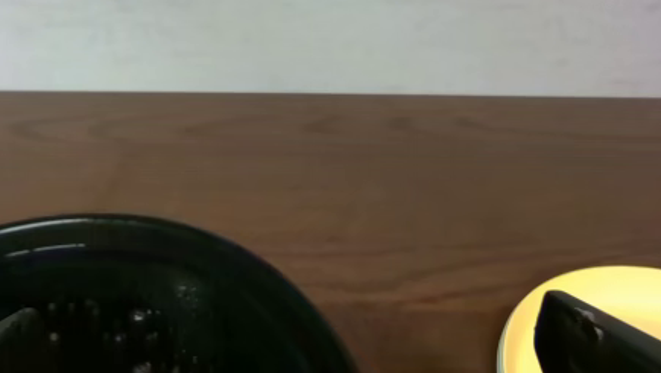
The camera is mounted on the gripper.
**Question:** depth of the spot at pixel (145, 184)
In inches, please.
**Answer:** 16.6 inches.

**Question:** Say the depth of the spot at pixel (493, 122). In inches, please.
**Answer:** 21.8 inches.

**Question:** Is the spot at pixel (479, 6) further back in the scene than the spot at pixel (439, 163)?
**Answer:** Yes.

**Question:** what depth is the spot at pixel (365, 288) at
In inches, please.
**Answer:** 13.2 inches.

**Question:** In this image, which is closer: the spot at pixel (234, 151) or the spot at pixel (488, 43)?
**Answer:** The spot at pixel (234, 151).

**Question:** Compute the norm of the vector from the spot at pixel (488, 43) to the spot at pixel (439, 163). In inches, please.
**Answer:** 7.9 inches.

